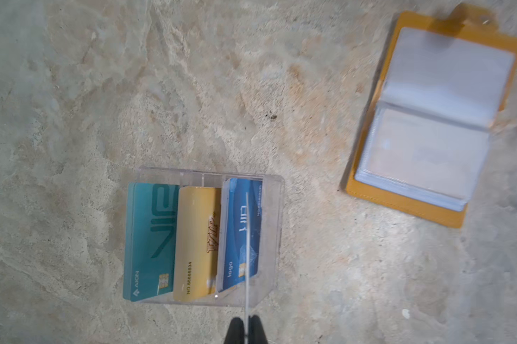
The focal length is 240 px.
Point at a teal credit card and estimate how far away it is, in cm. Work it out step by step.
Position in the image: (152, 199)
Edge pixels: (146, 297), (153, 184)
Span in pixels = √((153 - 146)² + (297 - 184)²) = 113 px
Physical span ≈ 8.5 cm
Depth = focal length · physical span / span in pixels = 240 · 8.5 / 113 = 18.1 cm
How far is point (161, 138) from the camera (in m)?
0.251
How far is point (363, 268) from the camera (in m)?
0.229
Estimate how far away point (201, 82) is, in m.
0.243
